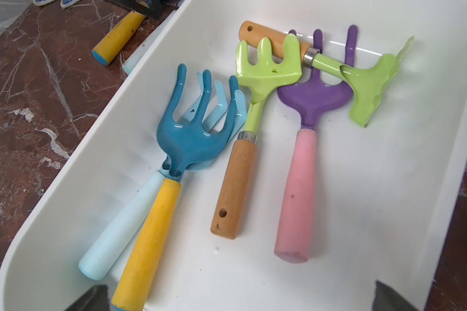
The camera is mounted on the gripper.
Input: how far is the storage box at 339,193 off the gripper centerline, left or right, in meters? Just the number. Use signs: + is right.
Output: +0.083
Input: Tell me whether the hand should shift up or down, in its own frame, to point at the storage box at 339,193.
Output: down
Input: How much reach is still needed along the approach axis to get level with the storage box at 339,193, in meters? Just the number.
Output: 0.118
